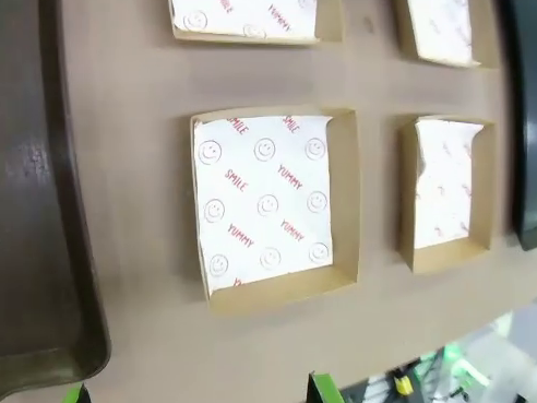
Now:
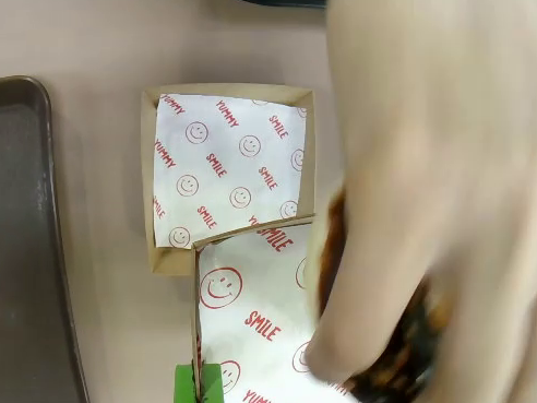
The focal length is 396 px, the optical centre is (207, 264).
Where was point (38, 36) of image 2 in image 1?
out of view
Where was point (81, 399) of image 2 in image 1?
[71, 255]
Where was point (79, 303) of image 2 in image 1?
[69, 109]
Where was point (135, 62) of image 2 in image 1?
out of view
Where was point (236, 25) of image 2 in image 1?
out of view
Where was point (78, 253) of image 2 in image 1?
[69, 46]
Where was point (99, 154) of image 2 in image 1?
out of view
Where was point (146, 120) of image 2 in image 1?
out of view
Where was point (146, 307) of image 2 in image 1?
[157, 108]
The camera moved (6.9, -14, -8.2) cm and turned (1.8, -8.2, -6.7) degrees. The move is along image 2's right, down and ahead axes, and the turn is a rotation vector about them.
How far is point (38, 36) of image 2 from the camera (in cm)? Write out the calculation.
In image 1: out of view, so can't triangulate
Depth by eye ≈ 27.2 cm
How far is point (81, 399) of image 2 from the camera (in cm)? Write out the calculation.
In image 1: (71, 255)
Lens distortion: too large to triangulate
Depth by eye ≈ 36.5 cm
